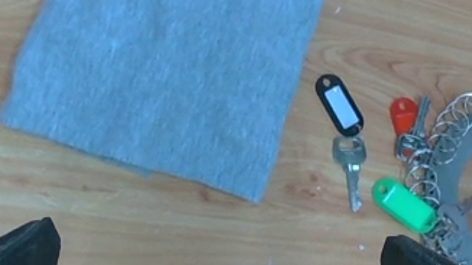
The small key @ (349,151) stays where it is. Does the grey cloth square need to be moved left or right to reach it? right
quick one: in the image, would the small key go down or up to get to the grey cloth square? up
